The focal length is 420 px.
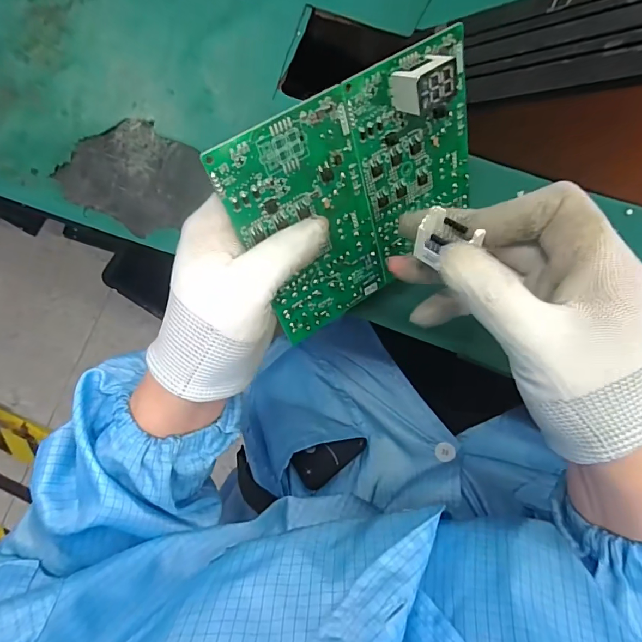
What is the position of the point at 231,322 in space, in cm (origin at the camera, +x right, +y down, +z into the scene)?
(-4.4, 0.1, 20.7)

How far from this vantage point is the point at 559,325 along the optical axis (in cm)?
17.8

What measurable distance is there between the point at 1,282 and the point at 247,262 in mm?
1225

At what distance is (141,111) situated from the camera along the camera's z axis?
35.4 cm

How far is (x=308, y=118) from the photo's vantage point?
0.210m

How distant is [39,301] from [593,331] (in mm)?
1279

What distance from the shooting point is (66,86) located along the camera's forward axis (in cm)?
36.1

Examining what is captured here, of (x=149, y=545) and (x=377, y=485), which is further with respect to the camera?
(x=377, y=485)

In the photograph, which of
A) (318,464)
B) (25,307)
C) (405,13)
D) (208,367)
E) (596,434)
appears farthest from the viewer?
(25,307)

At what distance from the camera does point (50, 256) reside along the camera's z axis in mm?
1116

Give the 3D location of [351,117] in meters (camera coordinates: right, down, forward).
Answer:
(0.016, -0.107, 0.222)

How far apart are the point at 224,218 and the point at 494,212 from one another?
0.435 feet

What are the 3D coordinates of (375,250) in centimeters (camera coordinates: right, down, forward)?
(3.6, -4.6, 27.8)

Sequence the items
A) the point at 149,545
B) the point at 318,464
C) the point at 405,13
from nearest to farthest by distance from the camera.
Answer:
the point at 149,545, the point at 405,13, the point at 318,464

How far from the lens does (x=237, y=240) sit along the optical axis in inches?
8.71

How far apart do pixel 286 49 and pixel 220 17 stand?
6.6cm

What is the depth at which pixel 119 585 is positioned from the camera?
220 mm

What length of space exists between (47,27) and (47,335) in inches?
37.74

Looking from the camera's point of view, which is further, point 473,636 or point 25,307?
point 25,307

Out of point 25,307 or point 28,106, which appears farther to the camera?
point 25,307

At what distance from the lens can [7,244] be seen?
1.144 m

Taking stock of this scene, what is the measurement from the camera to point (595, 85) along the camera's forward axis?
0.765ft

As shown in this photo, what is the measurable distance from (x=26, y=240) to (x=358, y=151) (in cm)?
123.7
